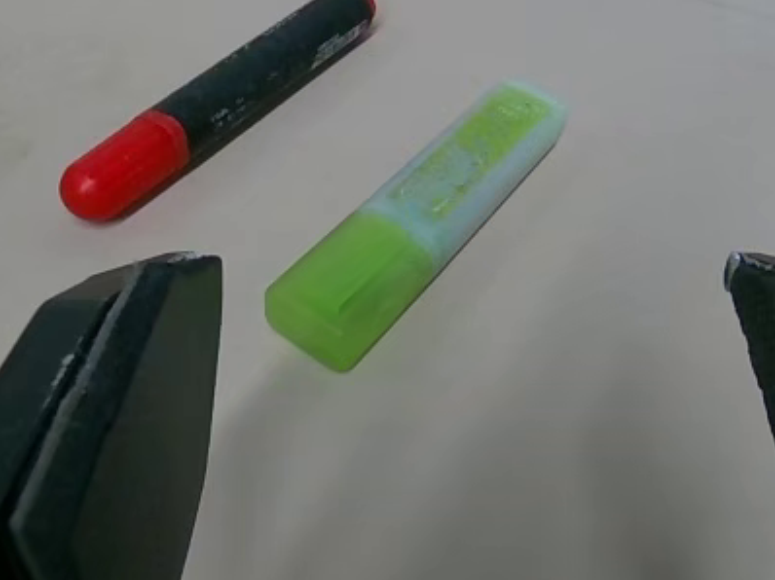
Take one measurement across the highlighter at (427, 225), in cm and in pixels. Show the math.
Real size: about 2.4 cm
Endpoints: (384, 186), (456, 251)
Apparent size = sqrt((456 - 384)^2 + (251 - 186)^2) = 97 px
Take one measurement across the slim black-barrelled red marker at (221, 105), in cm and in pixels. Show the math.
Real size: about 1.8 cm
Endpoints: (201, 75), (239, 131)
Apparent size = sqrt((239 - 201)^2 + (131 - 75)^2) = 68 px
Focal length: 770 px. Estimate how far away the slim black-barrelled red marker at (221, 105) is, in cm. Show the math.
Depth = focal length * real size / apparent size = 770 * 1.8 / 68 = 20.4 cm
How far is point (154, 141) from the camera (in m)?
0.188
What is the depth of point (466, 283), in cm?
17.9
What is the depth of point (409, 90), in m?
0.232
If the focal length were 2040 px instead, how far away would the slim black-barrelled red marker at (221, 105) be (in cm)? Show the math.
Depth = focal length * real size / apparent size = 2040 * 1.8 / 68 = 54.0 cm
